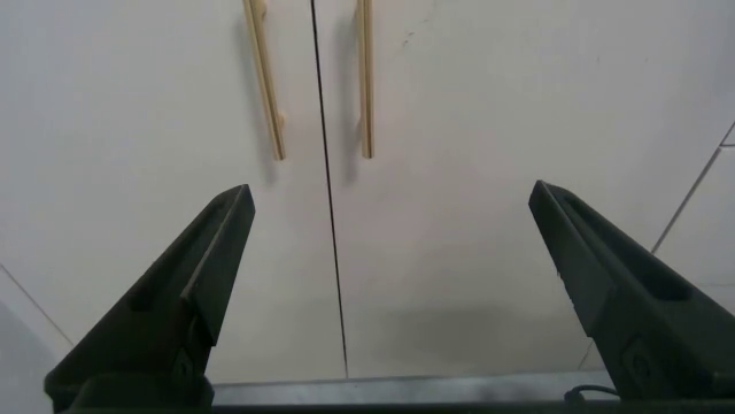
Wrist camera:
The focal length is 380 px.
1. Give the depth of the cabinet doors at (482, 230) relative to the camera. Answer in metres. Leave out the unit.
0.437
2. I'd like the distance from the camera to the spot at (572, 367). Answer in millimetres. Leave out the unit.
663
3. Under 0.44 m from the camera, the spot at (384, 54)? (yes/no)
Yes.
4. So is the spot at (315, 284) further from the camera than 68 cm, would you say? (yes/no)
No.
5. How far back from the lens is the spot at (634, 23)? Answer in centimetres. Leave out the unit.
29.6
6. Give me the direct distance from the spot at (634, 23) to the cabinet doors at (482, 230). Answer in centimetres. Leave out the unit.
23.6
